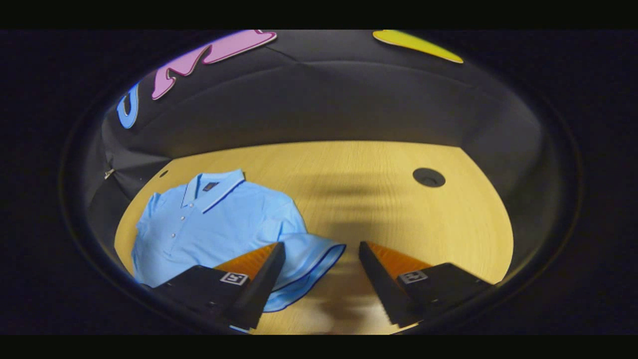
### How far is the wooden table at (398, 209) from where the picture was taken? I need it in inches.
About 7.8 in

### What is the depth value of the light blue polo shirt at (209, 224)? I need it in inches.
About 8.4 in

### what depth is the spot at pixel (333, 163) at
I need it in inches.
About 11.7 in

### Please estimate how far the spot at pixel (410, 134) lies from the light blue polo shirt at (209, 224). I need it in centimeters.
About 45.1 cm

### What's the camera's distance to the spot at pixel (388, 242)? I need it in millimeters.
About 165 mm

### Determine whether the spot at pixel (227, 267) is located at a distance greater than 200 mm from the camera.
No

